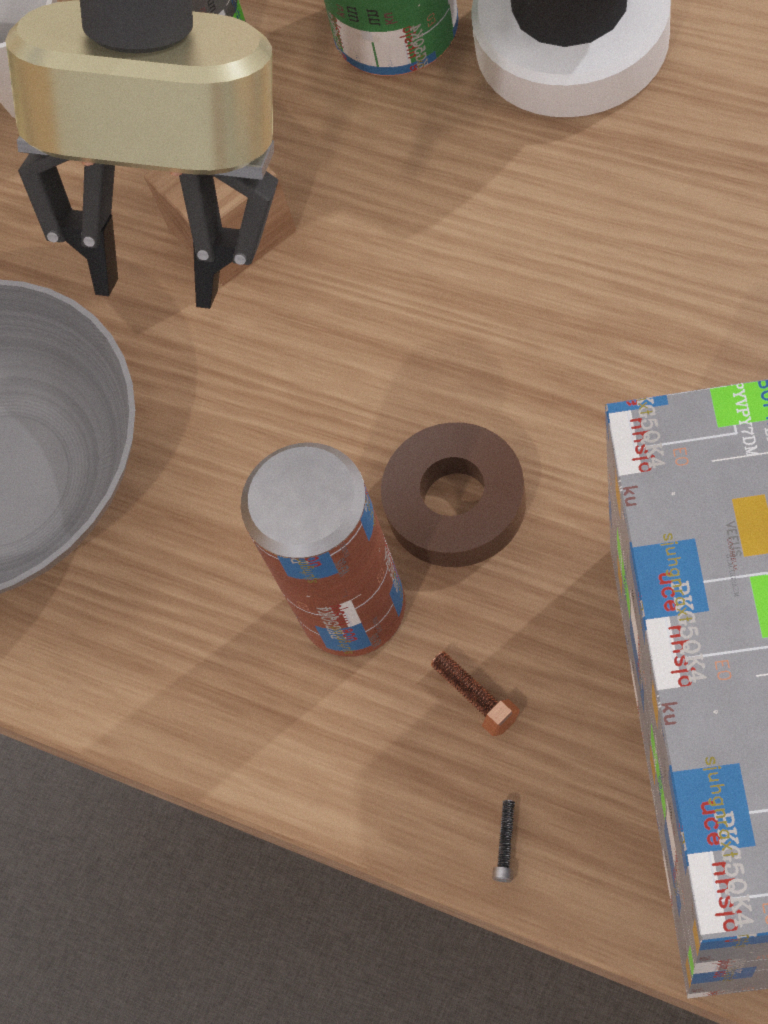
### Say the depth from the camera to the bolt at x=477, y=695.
726 mm

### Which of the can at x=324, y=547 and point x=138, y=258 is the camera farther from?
point x=138, y=258

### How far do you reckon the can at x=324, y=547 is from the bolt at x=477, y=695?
133 mm

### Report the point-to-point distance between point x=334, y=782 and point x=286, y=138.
379 mm

